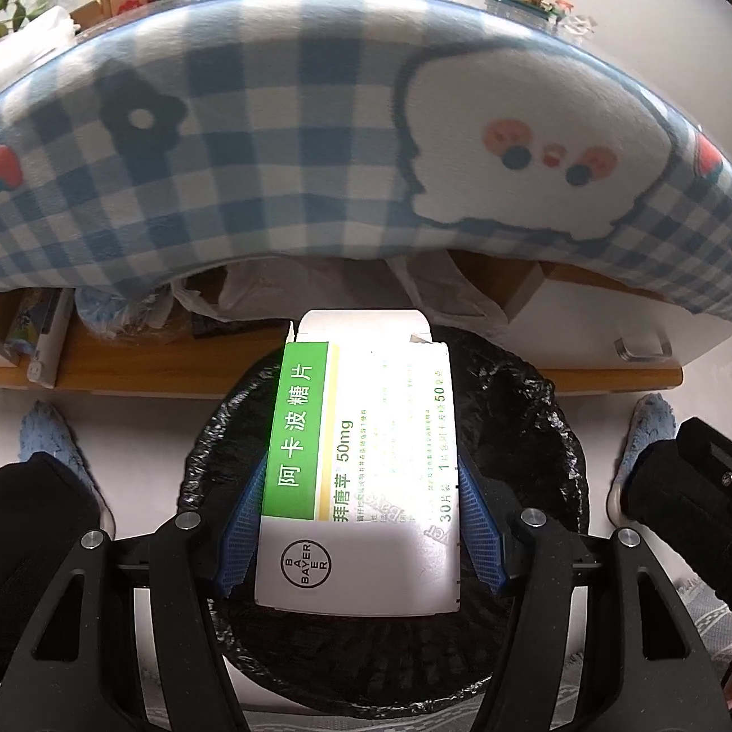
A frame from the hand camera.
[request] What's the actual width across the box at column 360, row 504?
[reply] 59 mm
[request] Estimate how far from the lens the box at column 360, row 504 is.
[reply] 97 mm
